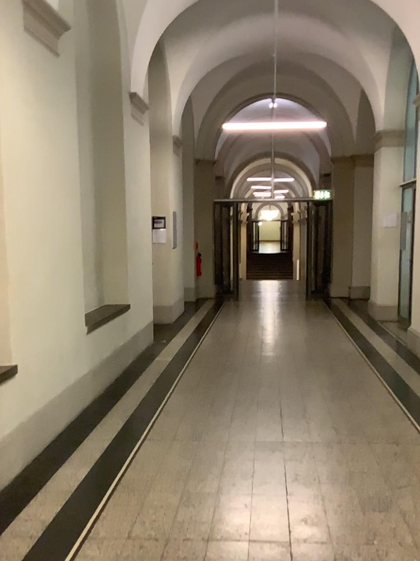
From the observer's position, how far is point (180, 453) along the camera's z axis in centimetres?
458

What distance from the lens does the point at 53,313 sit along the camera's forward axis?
4924 millimetres

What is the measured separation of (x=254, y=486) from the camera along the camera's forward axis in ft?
13.1

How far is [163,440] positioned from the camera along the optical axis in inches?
191

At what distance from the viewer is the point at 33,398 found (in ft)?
15.0

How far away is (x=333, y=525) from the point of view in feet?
11.3

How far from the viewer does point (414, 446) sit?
4.64m

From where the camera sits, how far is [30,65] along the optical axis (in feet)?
15.2

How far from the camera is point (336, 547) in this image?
320 cm

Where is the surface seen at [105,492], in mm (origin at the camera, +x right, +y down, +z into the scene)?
(-600, 1212, 3908)

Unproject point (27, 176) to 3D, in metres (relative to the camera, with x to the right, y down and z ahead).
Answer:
(-1.19, -0.67, 4.55)
